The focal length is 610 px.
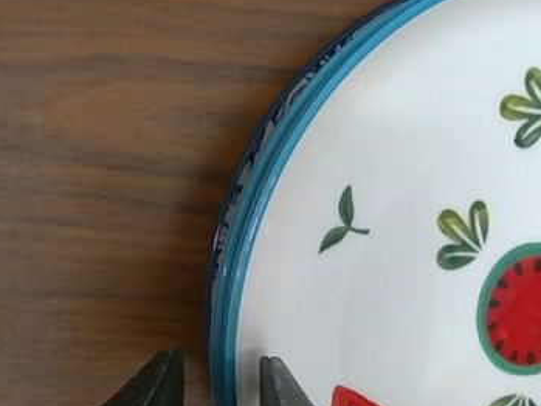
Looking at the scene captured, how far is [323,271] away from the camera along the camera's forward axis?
16.3cm

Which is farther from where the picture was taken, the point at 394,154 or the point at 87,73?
the point at 87,73

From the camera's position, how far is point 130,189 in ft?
0.641

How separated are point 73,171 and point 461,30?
121 millimetres

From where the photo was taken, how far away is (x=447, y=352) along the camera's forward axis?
0.176 m

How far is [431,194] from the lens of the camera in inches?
6.78

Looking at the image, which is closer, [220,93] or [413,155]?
[413,155]

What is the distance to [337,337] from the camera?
16.5cm

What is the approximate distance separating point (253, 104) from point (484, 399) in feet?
0.389

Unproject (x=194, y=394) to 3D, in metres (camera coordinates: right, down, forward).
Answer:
(-0.026, 0.066, 0.201)

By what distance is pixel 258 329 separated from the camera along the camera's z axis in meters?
0.155

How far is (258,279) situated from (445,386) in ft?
0.226

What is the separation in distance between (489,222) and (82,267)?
12.6 centimetres

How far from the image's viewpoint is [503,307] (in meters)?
0.180

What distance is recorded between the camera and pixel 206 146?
0.659 feet

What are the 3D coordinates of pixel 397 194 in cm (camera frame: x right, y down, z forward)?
(3.5, -0.2, 16.9)

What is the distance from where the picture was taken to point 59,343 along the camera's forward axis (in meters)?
0.191

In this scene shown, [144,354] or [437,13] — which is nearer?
[437,13]

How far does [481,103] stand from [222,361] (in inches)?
3.95

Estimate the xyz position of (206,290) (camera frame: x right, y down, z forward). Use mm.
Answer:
(-19, 27, 181)

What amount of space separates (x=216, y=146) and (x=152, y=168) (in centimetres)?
2.2
